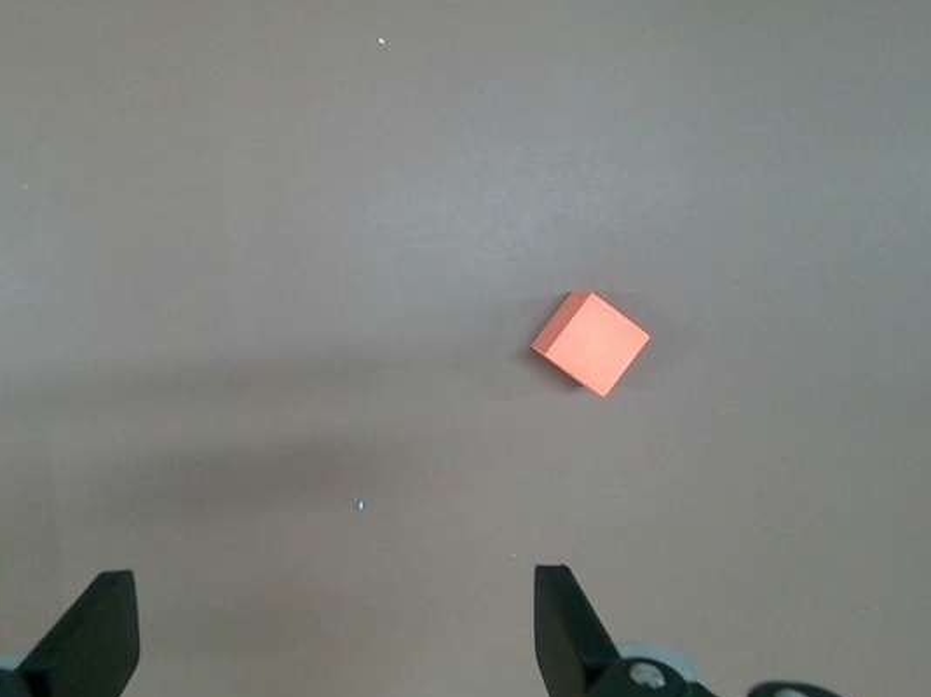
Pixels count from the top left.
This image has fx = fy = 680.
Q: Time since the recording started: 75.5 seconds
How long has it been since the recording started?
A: It has been 75.5 seconds since the recording started.
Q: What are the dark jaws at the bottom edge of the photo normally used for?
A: They are normally used for gripping and picking up objects.
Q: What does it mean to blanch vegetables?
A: Boil them briefly, then cool in ice water.
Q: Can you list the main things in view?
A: An orange-pink block, two dark gripper jaws, a grey surface and a few tiny specks.
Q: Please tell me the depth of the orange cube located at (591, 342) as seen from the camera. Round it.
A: 53 centimetres
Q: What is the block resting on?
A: The block is resting on a plain grey surface.
